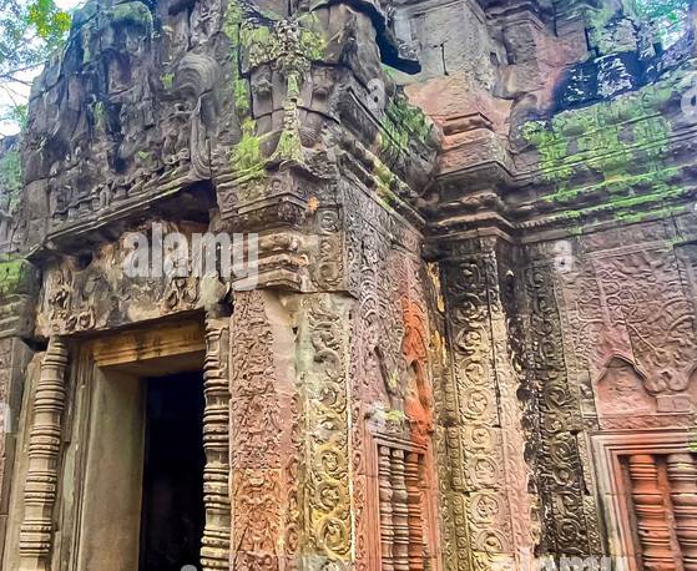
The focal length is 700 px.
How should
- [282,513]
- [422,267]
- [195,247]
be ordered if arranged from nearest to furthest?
[282,513], [195,247], [422,267]

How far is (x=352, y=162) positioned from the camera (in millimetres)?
4163

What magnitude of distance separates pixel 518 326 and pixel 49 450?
10.5 feet

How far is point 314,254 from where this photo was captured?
12.3ft

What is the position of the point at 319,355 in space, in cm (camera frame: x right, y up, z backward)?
(-17, -36, -359)

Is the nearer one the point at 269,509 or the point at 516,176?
the point at 269,509

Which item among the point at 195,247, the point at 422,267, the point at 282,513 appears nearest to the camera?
the point at 282,513

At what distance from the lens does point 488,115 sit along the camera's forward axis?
5.39m

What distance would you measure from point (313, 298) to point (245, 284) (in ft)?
1.21

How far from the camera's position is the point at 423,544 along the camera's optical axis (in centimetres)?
423

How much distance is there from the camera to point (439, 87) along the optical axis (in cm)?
554

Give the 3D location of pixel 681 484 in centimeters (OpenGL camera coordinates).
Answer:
(177, -111, -436)

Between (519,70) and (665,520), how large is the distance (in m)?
3.44

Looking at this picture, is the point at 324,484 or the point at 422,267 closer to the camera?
the point at 324,484

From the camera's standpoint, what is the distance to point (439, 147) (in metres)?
5.21

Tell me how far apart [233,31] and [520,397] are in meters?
2.89

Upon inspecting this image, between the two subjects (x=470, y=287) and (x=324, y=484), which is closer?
(x=324, y=484)

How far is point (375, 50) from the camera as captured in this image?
4398 millimetres

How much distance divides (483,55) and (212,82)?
2428 millimetres

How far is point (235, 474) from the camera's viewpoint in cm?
346

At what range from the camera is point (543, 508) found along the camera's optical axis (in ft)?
15.0

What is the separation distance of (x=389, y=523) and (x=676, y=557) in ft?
5.29

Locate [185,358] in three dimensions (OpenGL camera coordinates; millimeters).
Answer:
(-1077, -479, -4457)
